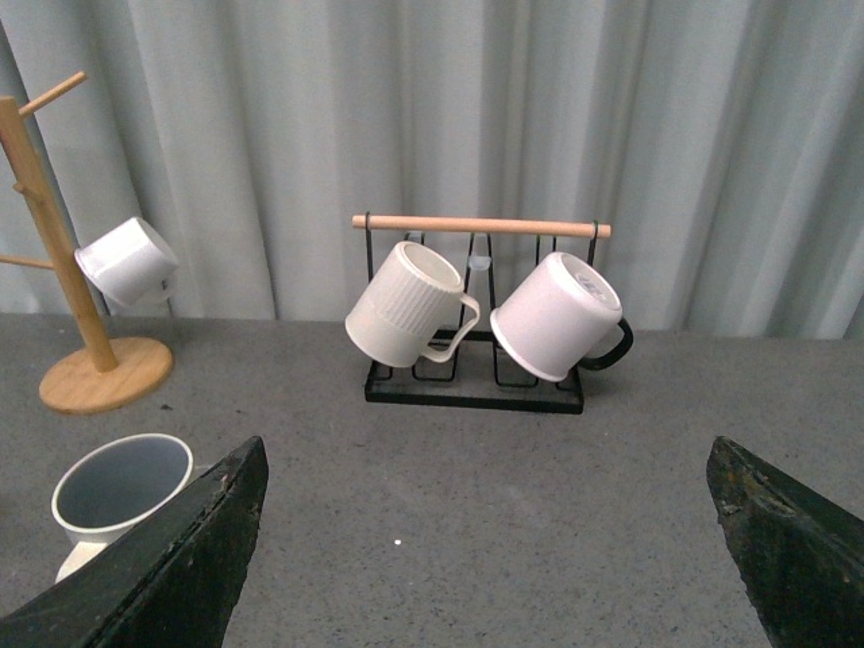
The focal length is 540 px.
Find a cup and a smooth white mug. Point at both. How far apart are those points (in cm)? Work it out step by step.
Cup: pixel (415, 290), depth ≈ 47.1 cm
Smooth white mug: pixel (564, 307), depth ≈ 45.4 cm
Difference across the image ≈ 12.8 cm
Depth difference = 47.1 − 45.4 = 1.7 cm
Total distance = √(difference across the image² + depth difference²) = √(12.8² + 1.7²) = 12.9 cm
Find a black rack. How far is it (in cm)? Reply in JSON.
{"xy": [451, 384], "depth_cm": 57.8}
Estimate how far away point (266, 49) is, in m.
0.542
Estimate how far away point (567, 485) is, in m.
0.460
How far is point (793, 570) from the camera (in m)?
0.078
